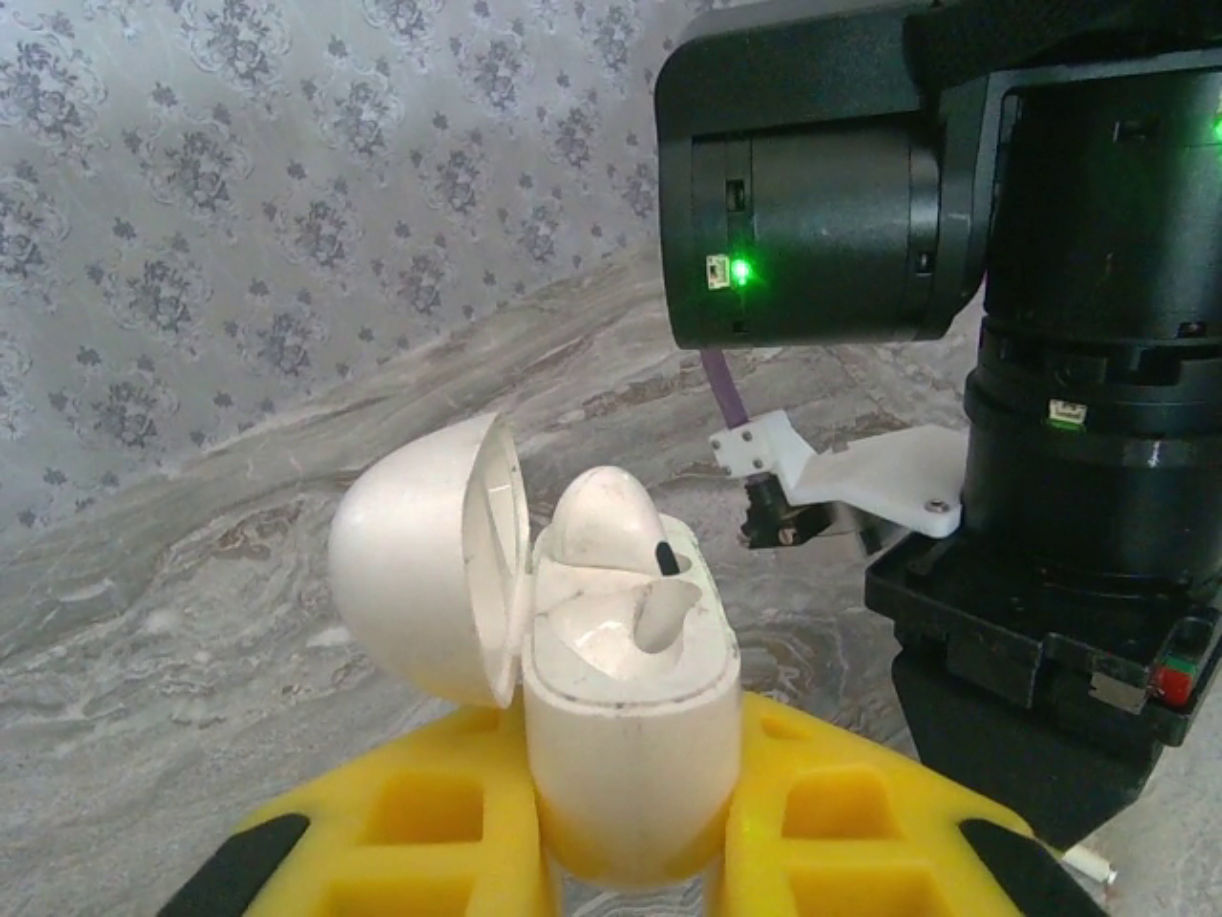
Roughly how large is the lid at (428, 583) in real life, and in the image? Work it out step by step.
Actual size ≈ 2.6 cm
Edges: (428, 436), (428, 690)
Apparent size = 690 - 436 = 254 px
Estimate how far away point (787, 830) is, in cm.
6.7
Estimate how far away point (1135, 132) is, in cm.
13.1
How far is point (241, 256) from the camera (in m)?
0.521
